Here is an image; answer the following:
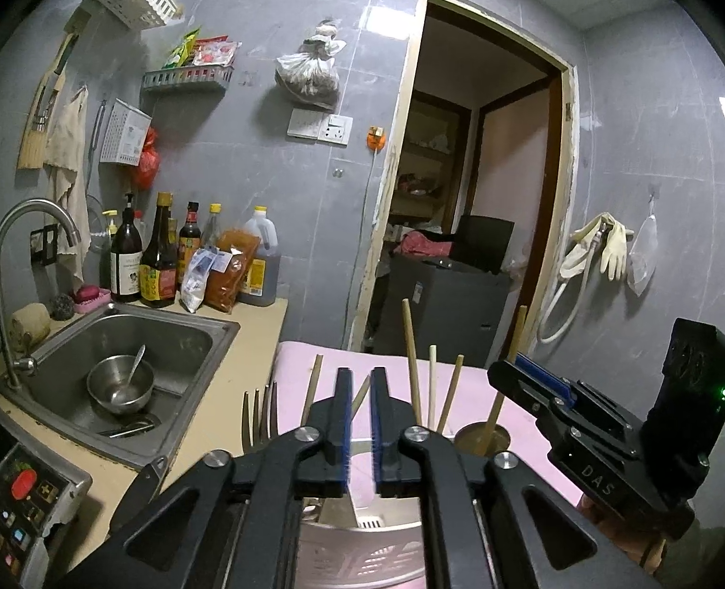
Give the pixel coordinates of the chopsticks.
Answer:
(412, 361)

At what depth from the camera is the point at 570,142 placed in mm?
845

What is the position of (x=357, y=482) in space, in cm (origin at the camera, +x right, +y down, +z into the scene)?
(-0.5, 20.4, 27.3)

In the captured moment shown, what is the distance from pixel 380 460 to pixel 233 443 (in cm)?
28.9

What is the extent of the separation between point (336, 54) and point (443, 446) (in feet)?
3.14

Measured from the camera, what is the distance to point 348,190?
782mm

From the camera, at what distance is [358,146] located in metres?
0.75

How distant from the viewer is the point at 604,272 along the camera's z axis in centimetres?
74.2

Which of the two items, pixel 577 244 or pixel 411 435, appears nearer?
pixel 411 435

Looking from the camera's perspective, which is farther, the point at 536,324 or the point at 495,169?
the point at 495,169

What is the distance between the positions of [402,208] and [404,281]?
815mm

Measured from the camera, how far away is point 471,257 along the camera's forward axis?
1622mm

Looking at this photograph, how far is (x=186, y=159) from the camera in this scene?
0.67 m

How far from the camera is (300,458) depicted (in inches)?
2.77

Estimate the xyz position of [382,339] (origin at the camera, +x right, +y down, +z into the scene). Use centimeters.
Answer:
(12.2, 26.9, 175.6)

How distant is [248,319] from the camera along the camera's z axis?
62.8cm

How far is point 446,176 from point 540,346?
1.53 m
